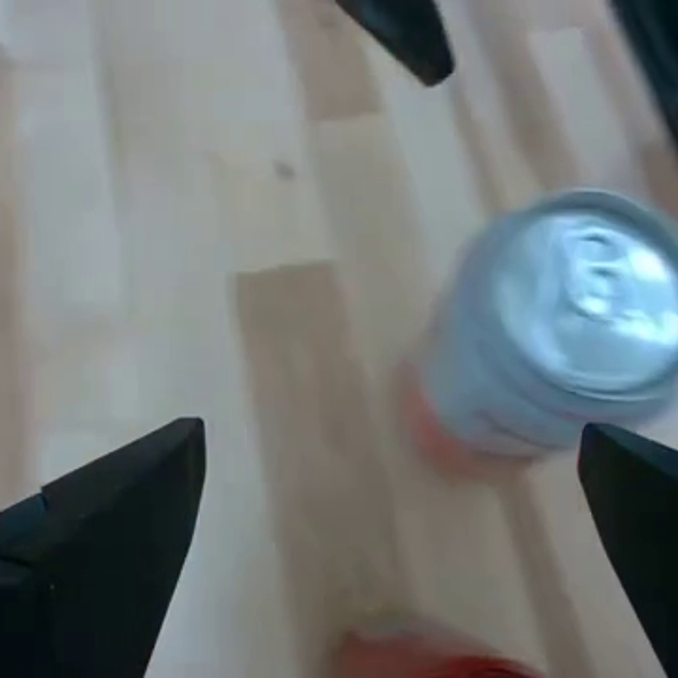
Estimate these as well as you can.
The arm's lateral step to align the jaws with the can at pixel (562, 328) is 0.04m to the right.
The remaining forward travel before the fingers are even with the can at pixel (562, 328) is 0.04m.
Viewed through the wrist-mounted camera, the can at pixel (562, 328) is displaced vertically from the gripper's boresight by 0.01m up.
